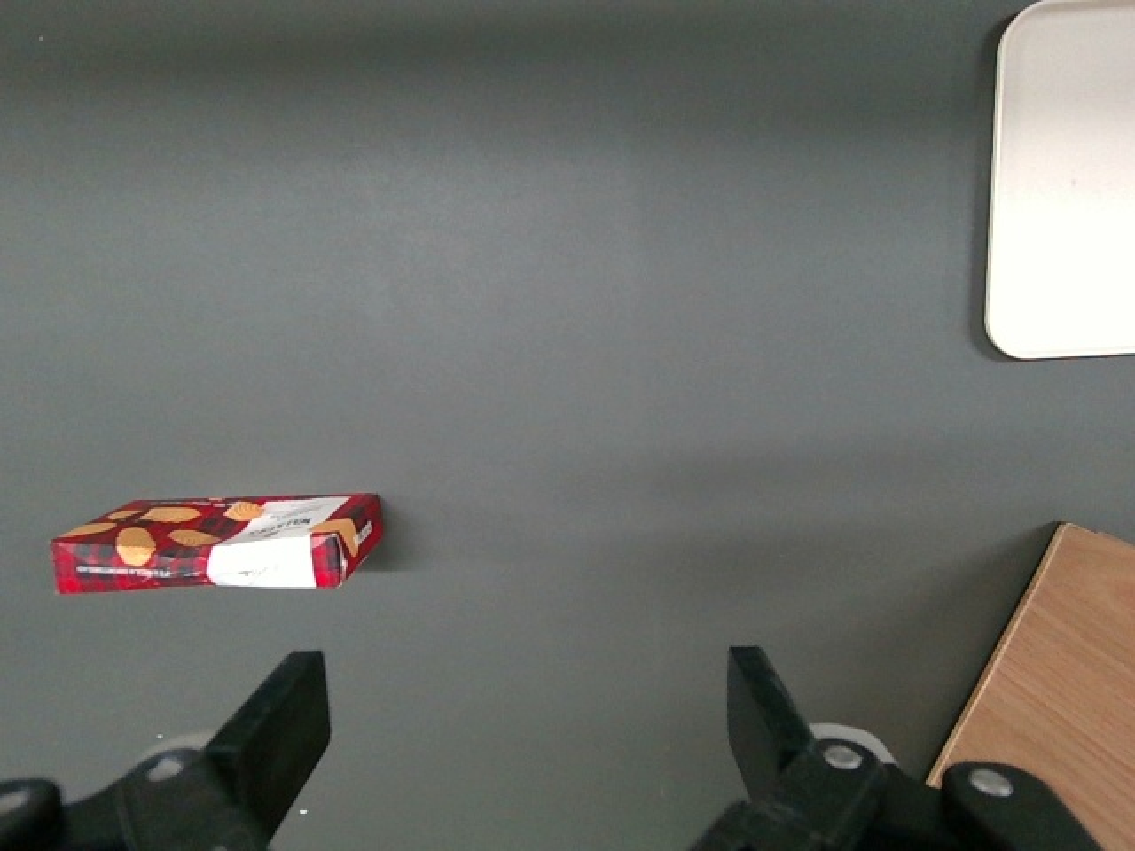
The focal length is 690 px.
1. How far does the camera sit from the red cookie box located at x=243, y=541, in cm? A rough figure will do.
48 cm
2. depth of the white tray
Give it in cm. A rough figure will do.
54 cm
